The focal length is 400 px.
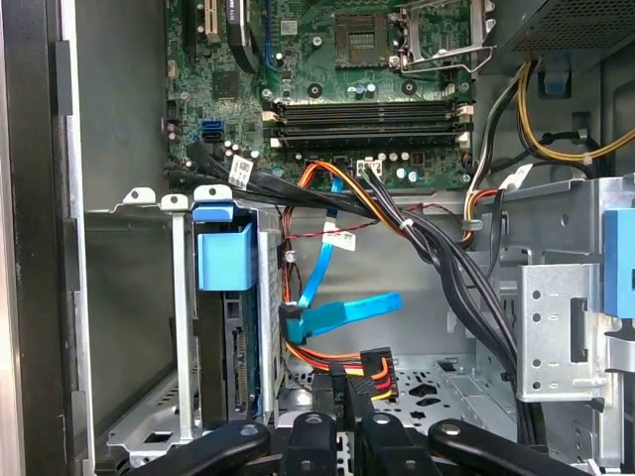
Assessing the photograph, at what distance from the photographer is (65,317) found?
16.8cm

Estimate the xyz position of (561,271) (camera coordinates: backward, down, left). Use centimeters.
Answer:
(-16.9, 1.2, -10.6)

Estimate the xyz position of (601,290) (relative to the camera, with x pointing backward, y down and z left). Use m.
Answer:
(-0.169, 0.021, -0.124)

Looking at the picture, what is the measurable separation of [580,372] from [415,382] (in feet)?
0.48

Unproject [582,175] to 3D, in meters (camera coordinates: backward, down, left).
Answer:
(-0.308, -0.053, -0.212)

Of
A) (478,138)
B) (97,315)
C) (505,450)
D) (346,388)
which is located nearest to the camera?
(505,450)

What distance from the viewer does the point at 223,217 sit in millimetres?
173

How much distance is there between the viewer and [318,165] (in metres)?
0.28

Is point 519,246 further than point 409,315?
No

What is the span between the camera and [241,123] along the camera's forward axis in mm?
316

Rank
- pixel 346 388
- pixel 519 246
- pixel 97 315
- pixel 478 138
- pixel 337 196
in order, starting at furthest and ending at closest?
pixel 478 138, pixel 337 196, pixel 519 246, pixel 97 315, pixel 346 388

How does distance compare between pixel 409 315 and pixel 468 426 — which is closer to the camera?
pixel 468 426

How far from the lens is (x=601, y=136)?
31.8 cm

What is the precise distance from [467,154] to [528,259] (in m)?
0.11

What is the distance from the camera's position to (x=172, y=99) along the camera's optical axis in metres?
0.31

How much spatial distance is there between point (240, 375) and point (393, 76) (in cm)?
25.1

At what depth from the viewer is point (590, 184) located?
0.17 m

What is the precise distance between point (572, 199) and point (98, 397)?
25.4 centimetres

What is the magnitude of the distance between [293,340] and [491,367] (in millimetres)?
157

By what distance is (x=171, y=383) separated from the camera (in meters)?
0.27

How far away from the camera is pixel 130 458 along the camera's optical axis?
0.594 ft

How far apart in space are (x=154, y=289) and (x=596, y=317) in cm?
27.5

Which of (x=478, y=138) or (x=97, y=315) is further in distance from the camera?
(x=478, y=138)
